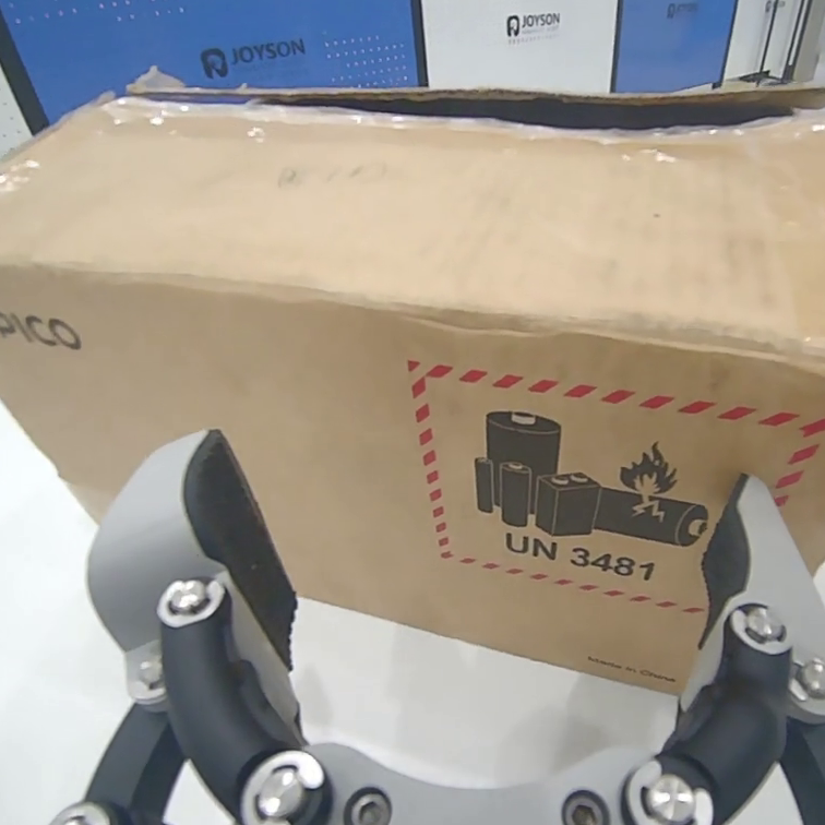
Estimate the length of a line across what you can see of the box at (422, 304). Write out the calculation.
Physical size ≈ 20.3 cm
Endpoints: (421, 92), (424, 628)
Size in pixels = sqrt((424 - 421)^2 + (628 - 92)^2) = 536 px
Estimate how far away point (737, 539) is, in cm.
10.2
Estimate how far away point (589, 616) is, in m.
0.17
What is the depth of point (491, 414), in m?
0.12
